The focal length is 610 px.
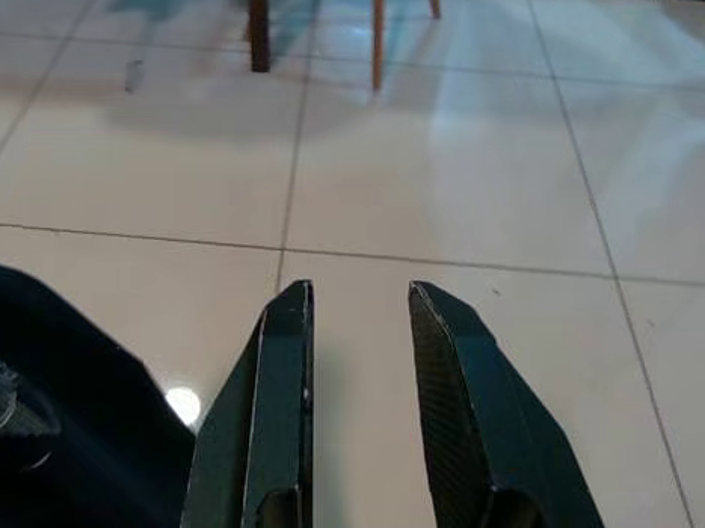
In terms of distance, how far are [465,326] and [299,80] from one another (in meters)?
1.296

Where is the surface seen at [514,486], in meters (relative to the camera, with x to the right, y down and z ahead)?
(0.018, 0.024, 0.071)

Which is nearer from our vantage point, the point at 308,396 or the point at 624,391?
the point at 308,396

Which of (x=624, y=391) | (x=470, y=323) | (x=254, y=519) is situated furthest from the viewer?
(x=624, y=391)

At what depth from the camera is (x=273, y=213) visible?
1082 millimetres

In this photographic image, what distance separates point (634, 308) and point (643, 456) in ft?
0.794

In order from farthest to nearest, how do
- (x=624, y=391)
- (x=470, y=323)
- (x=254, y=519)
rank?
(x=624, y=391) > (x=470, y=323) > (x=254, y=519)

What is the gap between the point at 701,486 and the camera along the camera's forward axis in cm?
88.2

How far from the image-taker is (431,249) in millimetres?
1063

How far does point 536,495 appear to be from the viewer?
70mm

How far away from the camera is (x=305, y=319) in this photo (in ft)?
0.302

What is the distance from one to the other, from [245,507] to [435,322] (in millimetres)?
42

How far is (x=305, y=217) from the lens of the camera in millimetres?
1081

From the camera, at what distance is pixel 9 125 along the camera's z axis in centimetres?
116.3

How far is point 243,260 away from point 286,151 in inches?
10.70

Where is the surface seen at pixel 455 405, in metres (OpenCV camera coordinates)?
(0.013, 0.018, 0.082)

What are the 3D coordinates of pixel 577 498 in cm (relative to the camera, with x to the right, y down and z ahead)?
(2.4, 2.5, 7.0)

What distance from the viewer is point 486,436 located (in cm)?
7.5

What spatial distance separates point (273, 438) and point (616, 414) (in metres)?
0.960

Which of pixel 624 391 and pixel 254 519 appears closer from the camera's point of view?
pixel 254 519

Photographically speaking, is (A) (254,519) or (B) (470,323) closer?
(A) (254,519)

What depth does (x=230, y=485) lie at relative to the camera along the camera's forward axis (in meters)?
0.070
